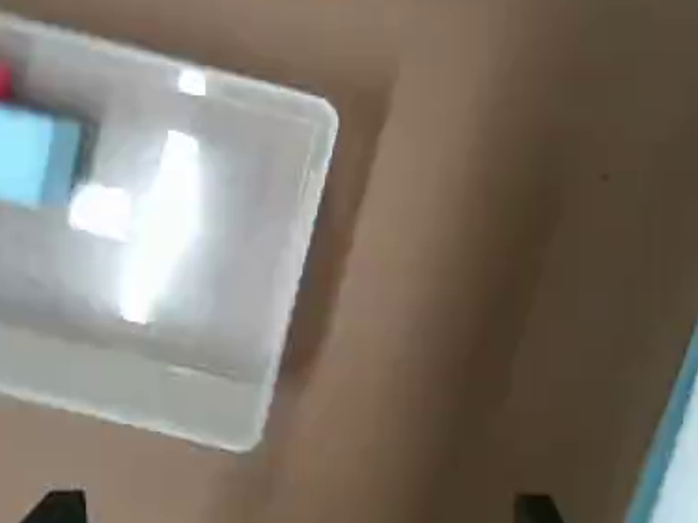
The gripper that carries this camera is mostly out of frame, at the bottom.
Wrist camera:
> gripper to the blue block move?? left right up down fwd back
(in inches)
left by 9 in, up by 3 in and forward by 14 in
